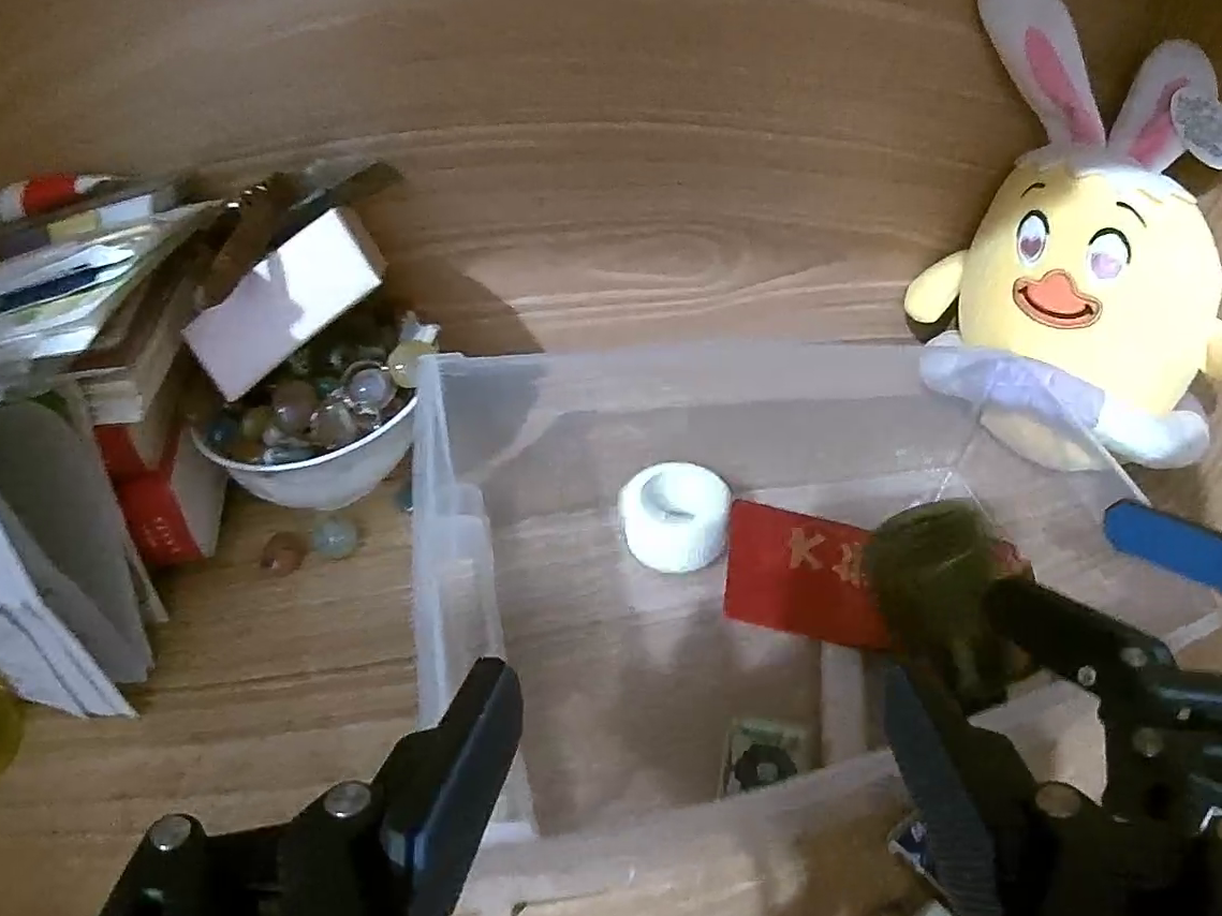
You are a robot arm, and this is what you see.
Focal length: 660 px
Q1. Tell me whether the small card needs to go down or up in the image to reach the red packet.
a) up
b) down
A1. a

Q2. Does the width of the white tape roll fall short of 20 millimeters?
a) Yes
b) No
A2. b

Q3. Which direction in the image, down or up, should the small card be moved toward the white tape roll?
a) up
b) down
A3. a

